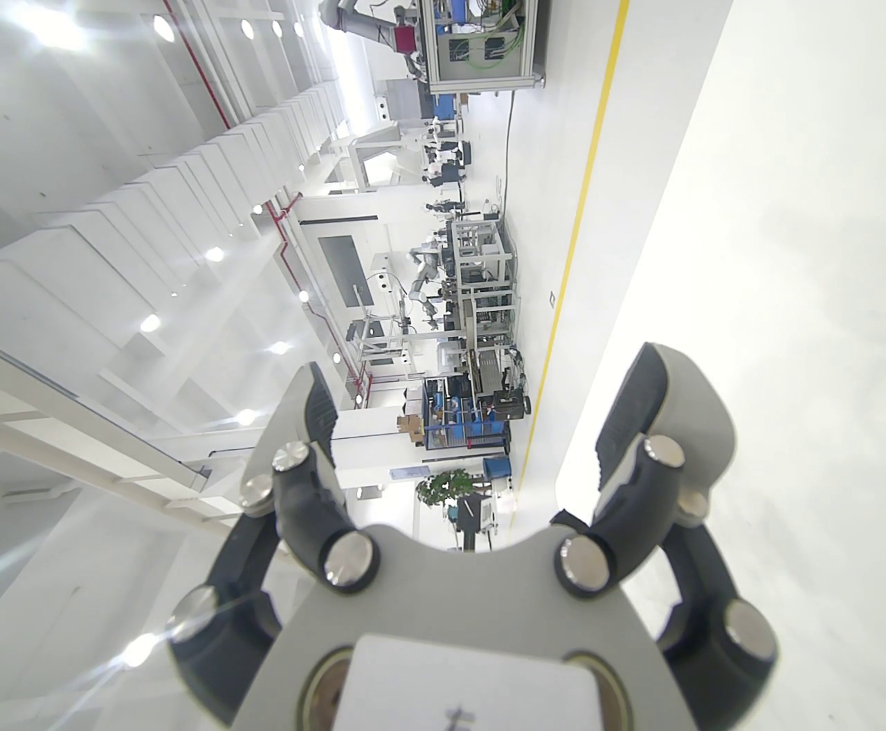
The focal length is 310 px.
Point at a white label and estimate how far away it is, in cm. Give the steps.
Pixel: (401, 684)
Opposite edges: (345, 682), (595, 682)
Span in the image = 595 - 345 = 250 px
True span: about 3.6 cm
Depth = focal length * true span / span in the image = 310 * 3.6 / 250 = 4.5 cm
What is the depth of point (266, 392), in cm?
491.8
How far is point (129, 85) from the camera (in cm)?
269.0
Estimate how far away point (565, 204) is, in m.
2.33
